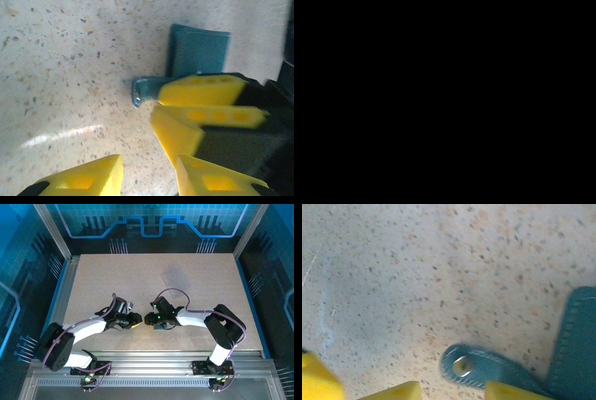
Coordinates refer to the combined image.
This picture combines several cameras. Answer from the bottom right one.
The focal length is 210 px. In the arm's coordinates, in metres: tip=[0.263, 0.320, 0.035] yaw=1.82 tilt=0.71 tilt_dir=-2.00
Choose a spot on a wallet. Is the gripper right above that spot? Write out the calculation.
Wallet: at (591, 338)
Where the gripper would land: (476, 376)
Error right in the picture ≈ 0.052 m
Error up in the picture ≈ 0.025 m
Picture right, in the arm's axes = (cos(yaw), sin(yaw)) = (cos(1.82), sin(1.82)) = (-0.247, 0.969)
Picture up, in the arm's axes = (-sin(yaw), cos(yaw)) = (-0.969, -0.247)
Move = error right × picture right + error up × picture up = 0.052 × (-0.247, 0.969) + 0.025 × (-0.969, -0.247) = (-0.037, 0.044) m
Goal = tip + move = (0.263, 0.320) + (-0.037, 0.044) = (0.226, 0.364) m
Distance to move = √((-0.037)² + 0.044²) = 0.057 m
Lined up (within 0.02 m)? 0.057 ≥ 0.02, so no
